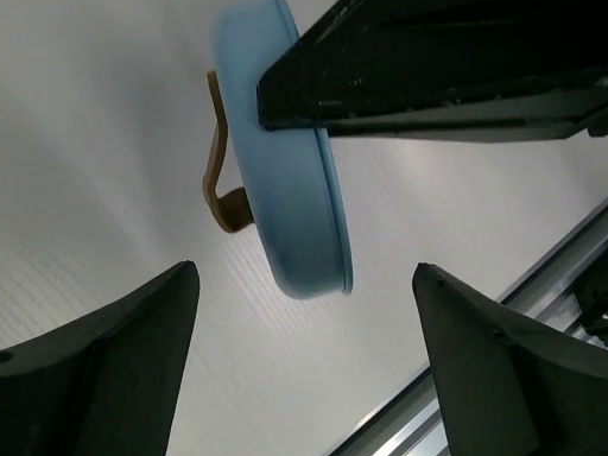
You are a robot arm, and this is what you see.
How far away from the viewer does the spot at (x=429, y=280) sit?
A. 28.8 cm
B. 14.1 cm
B
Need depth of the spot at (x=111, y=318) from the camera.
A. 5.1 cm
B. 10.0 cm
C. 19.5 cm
B
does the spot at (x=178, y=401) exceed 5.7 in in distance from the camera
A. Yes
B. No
A
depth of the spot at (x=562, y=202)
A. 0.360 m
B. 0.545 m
A
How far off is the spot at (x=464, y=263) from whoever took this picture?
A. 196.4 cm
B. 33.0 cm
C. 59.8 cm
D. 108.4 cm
B
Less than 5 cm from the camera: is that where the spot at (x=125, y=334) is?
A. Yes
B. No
B
